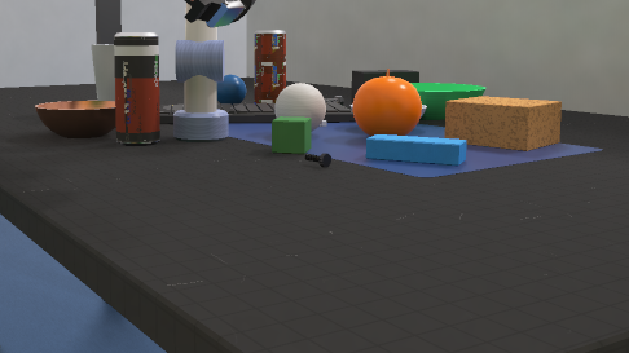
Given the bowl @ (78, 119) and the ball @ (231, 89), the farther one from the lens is the ball.
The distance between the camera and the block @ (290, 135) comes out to 855 millimeters.
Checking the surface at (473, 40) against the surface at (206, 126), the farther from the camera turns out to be the surface at (473, 40).
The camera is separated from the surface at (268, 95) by 1280 millimeters.
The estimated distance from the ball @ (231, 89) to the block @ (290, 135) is 490 millimeters.
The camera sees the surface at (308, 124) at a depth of 871 millimeters.
